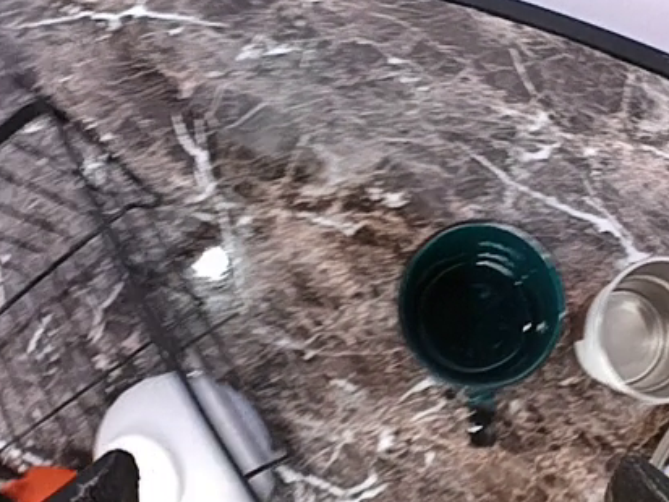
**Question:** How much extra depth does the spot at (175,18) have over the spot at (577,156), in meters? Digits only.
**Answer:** 0.096

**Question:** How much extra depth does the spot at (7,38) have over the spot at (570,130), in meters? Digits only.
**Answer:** 0.140

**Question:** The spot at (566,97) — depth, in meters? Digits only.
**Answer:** 0.369

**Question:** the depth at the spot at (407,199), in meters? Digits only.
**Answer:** 0.379

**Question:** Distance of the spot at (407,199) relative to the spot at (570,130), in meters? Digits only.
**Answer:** 0.129

